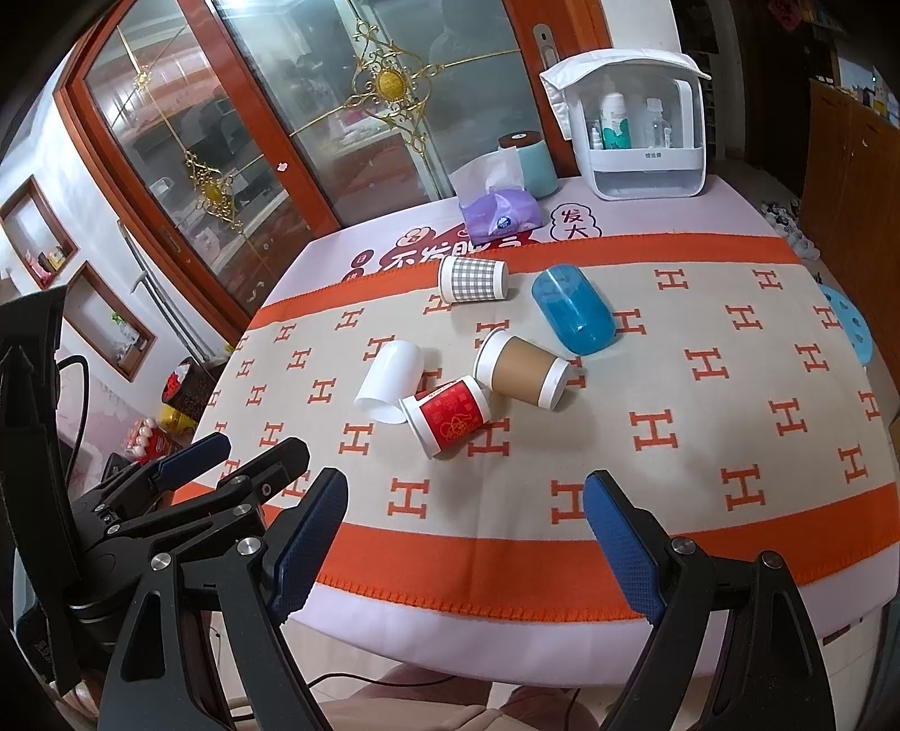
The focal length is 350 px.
1. Determine whether the red paper cup near (451, 412) is narrower than 4 cm. Return a boolean.
False
2. Give an estimate of the overall length of the red paper cup near (451, 412). Tell me briefly.
Roughly 8.0 cm.
3. Which is nearest the camera out of the white storage box near (673, 168) and the red paper cup near (451, 412)? Tell me briefly.
It looks like the red paper cup is nearer.
